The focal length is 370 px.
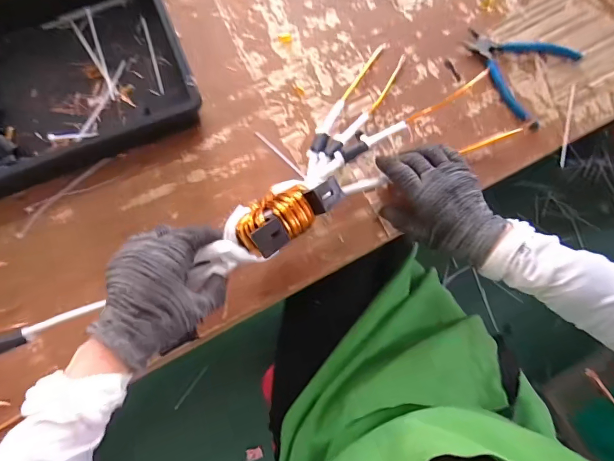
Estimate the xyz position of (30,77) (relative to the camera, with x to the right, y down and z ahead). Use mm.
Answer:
(-369, -204, 494)

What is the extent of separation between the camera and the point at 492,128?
1.559 ft

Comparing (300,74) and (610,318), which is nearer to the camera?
(610,318)

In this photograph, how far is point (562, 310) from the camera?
1.243 ft

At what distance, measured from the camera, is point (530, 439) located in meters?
0.29

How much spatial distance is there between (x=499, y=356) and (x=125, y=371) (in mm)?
487

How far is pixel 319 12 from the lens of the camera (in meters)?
0.51

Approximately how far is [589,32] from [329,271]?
46.7 centimetres

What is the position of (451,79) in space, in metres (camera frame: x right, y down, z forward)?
(0.190, -0.199, 0.489)

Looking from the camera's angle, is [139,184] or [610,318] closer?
[610,318]

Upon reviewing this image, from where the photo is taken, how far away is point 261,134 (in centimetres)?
48.1

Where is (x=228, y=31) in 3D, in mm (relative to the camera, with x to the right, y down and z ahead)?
(-108, -273, 510)

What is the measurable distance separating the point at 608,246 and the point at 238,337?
1.21m

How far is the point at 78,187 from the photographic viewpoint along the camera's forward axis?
1.551 ft

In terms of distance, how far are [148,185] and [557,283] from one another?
469 mm

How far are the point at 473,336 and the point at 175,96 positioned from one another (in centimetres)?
52.5

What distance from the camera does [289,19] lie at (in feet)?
1.67

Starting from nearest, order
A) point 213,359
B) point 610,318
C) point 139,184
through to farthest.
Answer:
point 610,318 → point 139,184 → point 213,359

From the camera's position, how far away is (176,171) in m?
0.47

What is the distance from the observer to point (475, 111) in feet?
1.57

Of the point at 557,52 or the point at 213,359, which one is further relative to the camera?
the point at 213,359

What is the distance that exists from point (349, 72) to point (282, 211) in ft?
0.85

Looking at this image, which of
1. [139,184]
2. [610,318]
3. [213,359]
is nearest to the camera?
[610,318]
